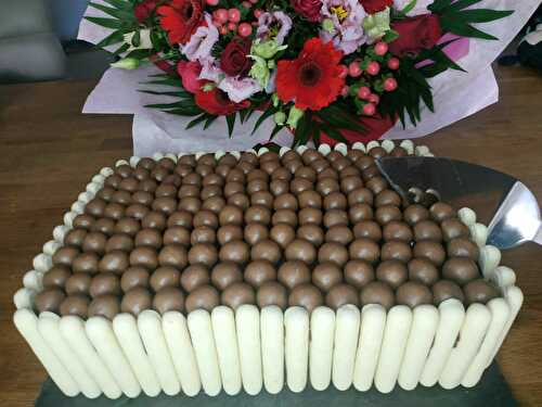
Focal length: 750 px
So how far is the spot at pixel (457, 224) from the white chocolate stick near (227, 348) (mm)?
189 millimetres

Is the white chocolate stick near (227, 348) out past 1000 millimetres from the camera? (Y/N)
N

What's the depth to the spot at pixel (457, 224) (mm)?
547 millimetres

What is the distance between the camera and the spot at pixel (247, 74) (mm)?
642 millimetres

How far does the camera sit from the spot at pixel (350, 330) (mm)?
490 millimetres

What distance separates the spot at pixel (265, 217) from the camera (mm)?
573 millimetres

Estimate the real-world distance between the spot at pixel (350, 330) and the spot at pixel (265, 217). I need it in mm.
124 millimetres

